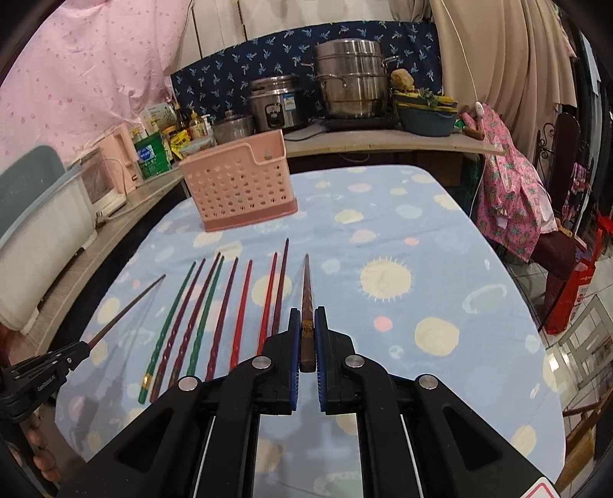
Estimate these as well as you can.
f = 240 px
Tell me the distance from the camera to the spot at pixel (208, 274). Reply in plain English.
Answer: The spot at pixel (208, 274) sits about 0.331 m away.
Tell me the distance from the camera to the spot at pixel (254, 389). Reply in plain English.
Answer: The spot at pixel (254, 389) sits about 0.062 m away.
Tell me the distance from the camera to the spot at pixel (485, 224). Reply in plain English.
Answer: The spot at pixel (485, 224) sits about 0.749 m away.
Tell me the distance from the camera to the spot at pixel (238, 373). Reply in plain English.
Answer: The spot at pixel (238, 373) sits about 0.066 m away.
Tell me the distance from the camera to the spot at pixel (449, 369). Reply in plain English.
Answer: The spot at pixel (449, 369) sits about 0.173 m away.
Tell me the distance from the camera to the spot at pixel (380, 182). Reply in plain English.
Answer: The spot at pixel (380, 182) sits about 0.472 m away.
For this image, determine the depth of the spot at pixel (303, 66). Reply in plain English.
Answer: 0.891 m.
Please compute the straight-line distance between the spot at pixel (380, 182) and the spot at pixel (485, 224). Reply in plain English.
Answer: About 0.620 m apart.
